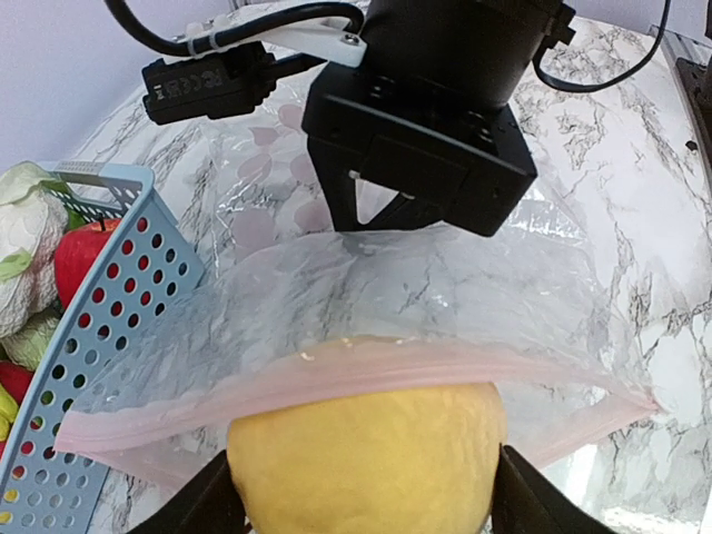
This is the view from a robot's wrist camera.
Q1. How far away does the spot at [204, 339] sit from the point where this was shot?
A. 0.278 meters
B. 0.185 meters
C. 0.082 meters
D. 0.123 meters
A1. B

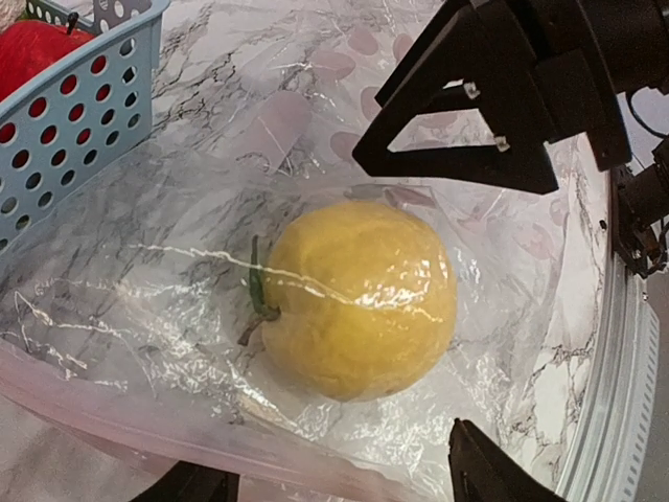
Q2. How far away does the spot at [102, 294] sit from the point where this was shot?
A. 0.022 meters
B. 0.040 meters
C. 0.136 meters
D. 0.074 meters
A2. C

